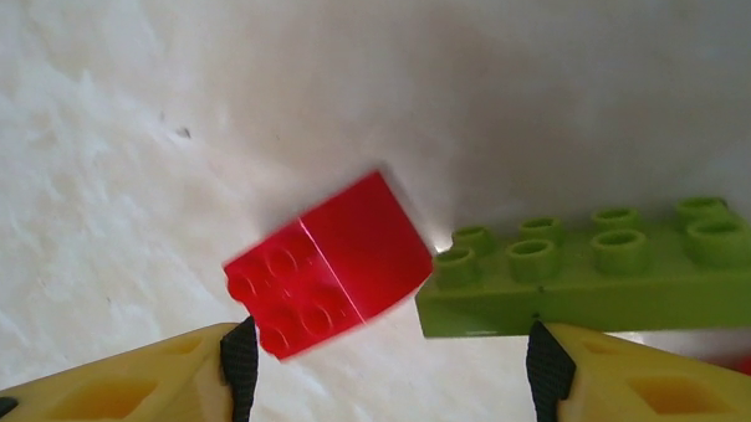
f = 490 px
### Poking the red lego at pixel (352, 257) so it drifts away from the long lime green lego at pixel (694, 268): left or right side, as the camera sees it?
right

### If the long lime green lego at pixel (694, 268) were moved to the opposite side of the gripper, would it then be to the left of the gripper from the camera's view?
yes

